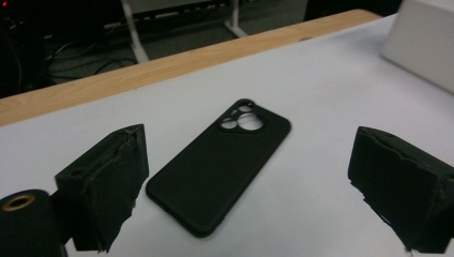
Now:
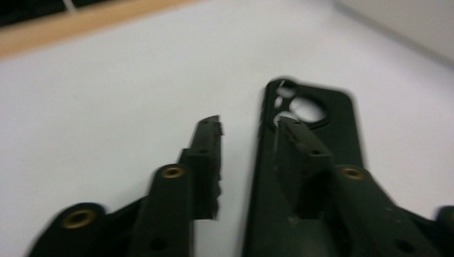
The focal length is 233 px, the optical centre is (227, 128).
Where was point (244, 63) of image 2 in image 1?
[310, 99]
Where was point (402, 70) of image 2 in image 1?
[439, 111]
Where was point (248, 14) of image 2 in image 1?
[309, 61]
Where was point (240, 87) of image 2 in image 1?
[308, 116]
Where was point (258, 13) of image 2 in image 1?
[317, 60]
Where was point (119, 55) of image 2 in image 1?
[218, 87]
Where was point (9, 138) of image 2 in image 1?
[159, 137]
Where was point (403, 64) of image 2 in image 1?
[440, 107]
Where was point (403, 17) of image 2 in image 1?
[440, 70]
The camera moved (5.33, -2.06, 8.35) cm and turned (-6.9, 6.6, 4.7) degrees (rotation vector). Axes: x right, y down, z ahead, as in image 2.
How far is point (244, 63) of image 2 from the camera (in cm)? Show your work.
Match in image 1: (310, 99)
Lens distortion: small
Without the rotation = (310, 99) rotated by (6.9, -6.6, -4.7) degrees = (279, 66)
Shift in x = 279 - 244 = 35 px
Pixels from centre = 279 - 227 = 52 px
Depth = (focal length × move right - pixels from centre × move ahead) / shift = (233 × 5.33 - 52 × 8.35) / 35 = (1241.89 - 434.2) / 35 = 807.69 / 35 = 23.1 cm
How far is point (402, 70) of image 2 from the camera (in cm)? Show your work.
Match in image 1: (439, 111)
Lens distortion: small
Without the rotation = (439, 111) rotated by (6.9, -6.6, -4.7) degrees = (395, 70)
Shift in x = 395 - 402 = -7 px, too small to triangulate
Depth ≈ 24.2 cm
